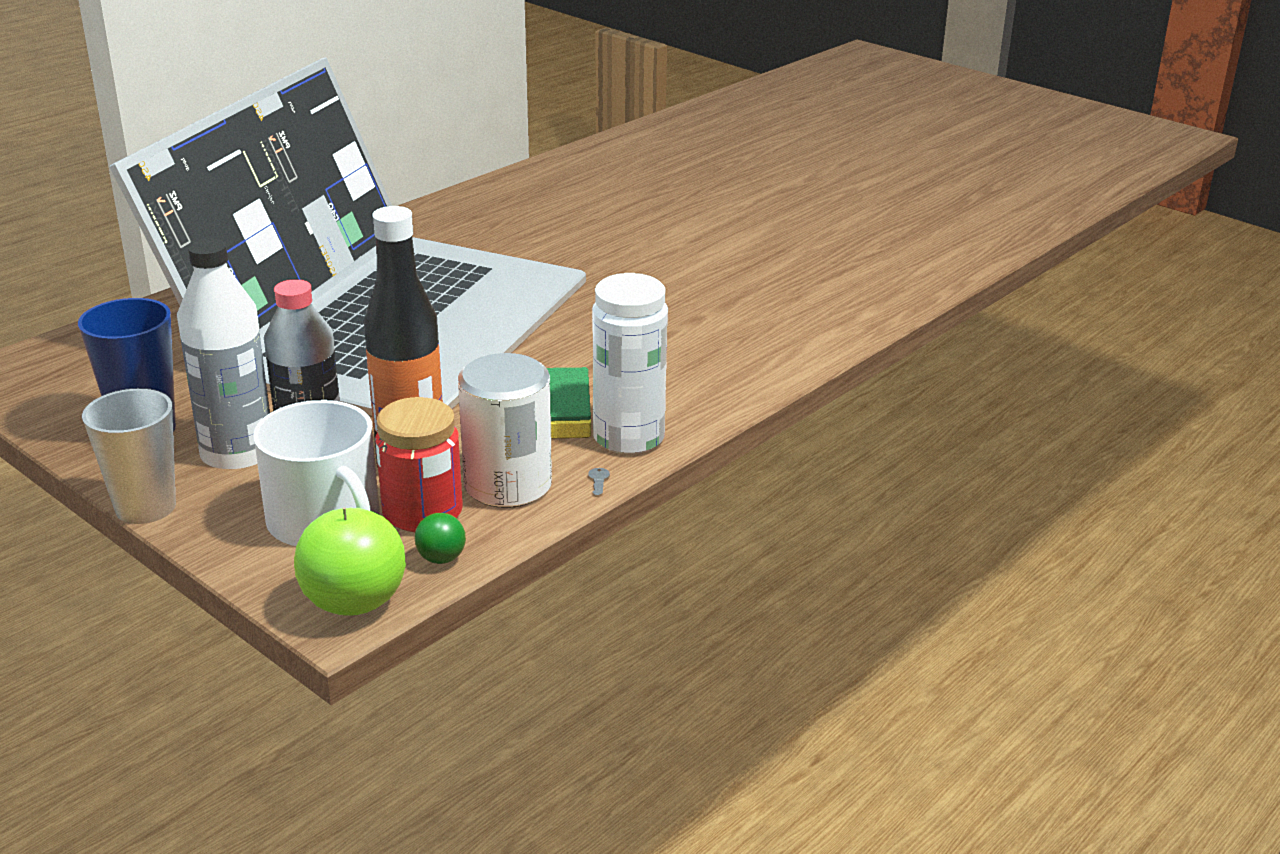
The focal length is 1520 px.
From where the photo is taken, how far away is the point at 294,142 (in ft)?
5.119

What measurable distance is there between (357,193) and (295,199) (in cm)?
9.9

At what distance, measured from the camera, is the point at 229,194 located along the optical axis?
1.470 metres

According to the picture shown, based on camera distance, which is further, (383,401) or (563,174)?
(563,174)

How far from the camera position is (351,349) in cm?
146.2

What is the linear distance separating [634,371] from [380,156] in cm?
144.3

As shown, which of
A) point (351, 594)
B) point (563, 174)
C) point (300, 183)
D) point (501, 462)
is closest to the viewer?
point (351, 594)

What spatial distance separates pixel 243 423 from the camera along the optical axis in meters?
1.284

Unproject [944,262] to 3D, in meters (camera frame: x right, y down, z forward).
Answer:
(0.337, -0.182, 1.678)

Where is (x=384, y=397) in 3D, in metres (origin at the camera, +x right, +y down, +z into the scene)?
(-0.211, -0.024, 1.253)

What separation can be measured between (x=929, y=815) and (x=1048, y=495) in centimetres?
86.6

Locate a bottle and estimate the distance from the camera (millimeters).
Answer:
[222, 359], 1248 millimeters

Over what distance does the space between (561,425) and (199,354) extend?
1.027ft

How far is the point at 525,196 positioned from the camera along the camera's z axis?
1825mm

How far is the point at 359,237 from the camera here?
162.7 centimetres

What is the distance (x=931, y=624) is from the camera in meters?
2.435

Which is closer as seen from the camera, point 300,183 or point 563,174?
point 300,183

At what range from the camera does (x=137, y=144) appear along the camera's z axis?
2238 mm
